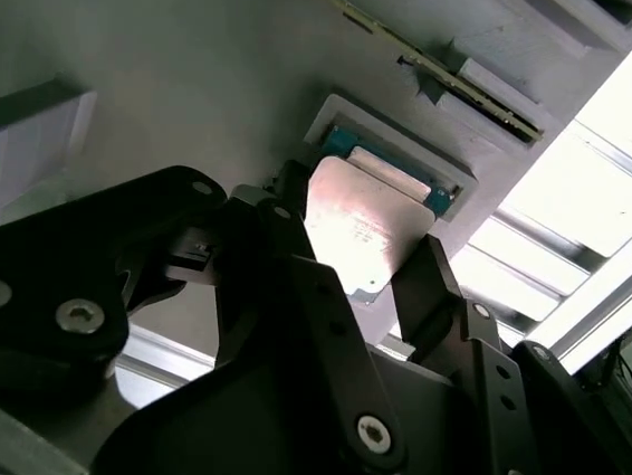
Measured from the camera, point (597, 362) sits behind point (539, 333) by 29.4 inches.
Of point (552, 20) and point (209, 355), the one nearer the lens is point (552, 20).
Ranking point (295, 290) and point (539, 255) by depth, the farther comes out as point (539, 255).
